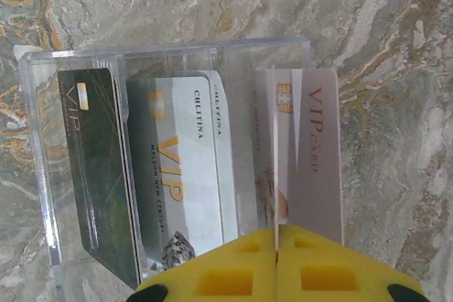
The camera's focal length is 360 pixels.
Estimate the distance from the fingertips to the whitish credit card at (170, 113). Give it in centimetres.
7

